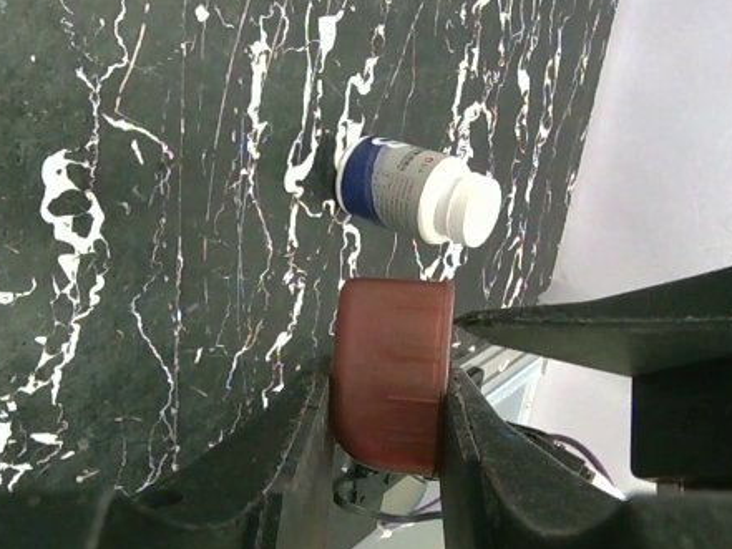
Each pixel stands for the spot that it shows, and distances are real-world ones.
**Question:** Measure how far the spot at [25, 236] and the spot at [334, 544] are from each other. A rough figure will do.
**Answer:** 387 mm

**Question:** what is distance between the spot at [209, 47] and the spot at [546, 73]
A rough figure will do.
**Answer:** 363 mm

**Question:** From this vantage point, how far off is the spot at [200, 276]? A rough figure will do.
**Answer:** 328 mm

